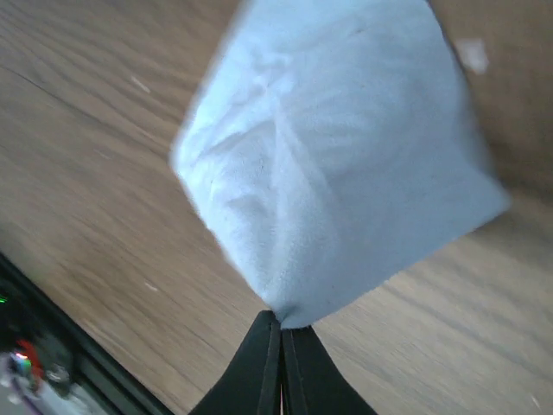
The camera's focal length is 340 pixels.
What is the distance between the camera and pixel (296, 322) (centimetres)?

roughly 8.3 centimetres

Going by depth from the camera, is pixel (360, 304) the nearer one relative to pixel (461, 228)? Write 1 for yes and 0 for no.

0

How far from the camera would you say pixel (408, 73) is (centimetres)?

roughly 12.1 centimetres

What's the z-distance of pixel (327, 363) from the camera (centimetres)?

roughly 6.3 centimetres

